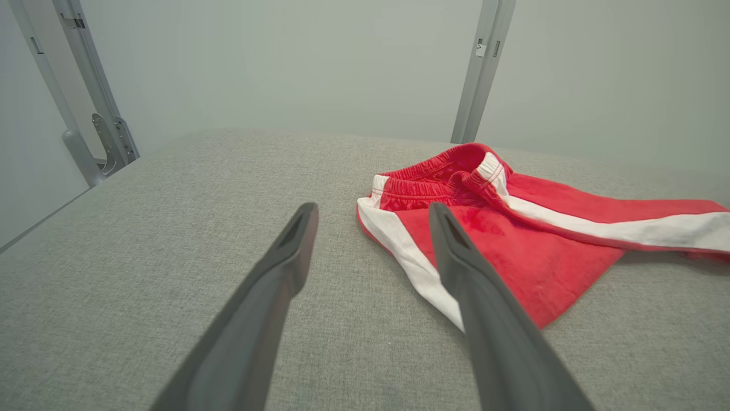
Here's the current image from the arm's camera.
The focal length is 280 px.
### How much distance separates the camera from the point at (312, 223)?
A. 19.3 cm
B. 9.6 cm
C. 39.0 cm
B. 9.6 cm

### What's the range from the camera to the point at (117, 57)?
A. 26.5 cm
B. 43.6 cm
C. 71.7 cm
C. 71.7 cm

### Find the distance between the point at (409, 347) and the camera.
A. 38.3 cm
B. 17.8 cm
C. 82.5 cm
B. 17.8 cm

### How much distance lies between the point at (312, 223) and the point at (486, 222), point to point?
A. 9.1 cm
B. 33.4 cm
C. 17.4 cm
C. 17.4 cm

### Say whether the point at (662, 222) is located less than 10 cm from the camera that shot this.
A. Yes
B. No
B. No

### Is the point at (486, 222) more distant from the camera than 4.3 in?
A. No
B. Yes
B. Yes

